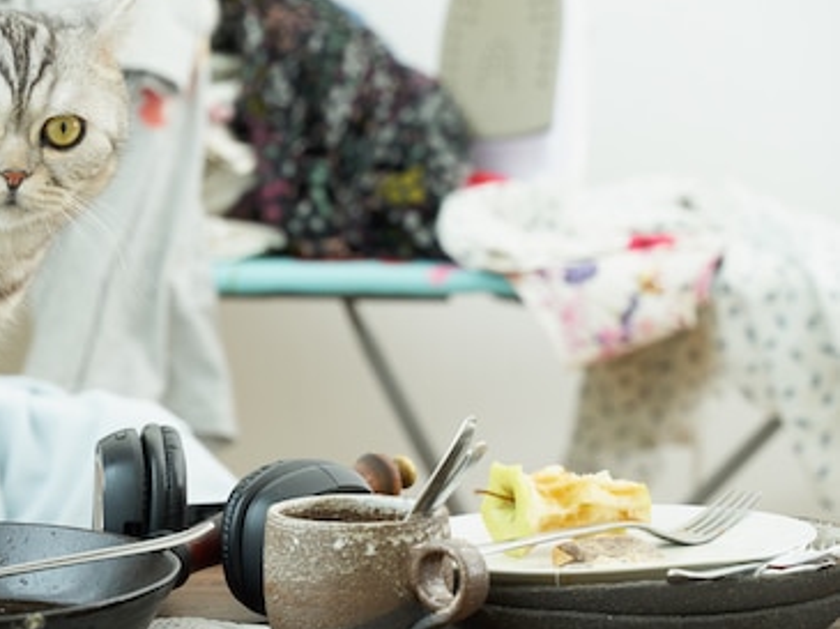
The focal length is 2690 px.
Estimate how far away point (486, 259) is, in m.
2.81
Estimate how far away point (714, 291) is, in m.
2.71
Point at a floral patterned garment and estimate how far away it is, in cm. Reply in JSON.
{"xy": [337, 127], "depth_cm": 304.8}
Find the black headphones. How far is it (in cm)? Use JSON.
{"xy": [169, 508], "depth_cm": 133.7}
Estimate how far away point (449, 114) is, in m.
3.12
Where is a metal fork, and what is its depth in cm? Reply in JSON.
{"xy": [673, 535], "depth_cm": 131.4}
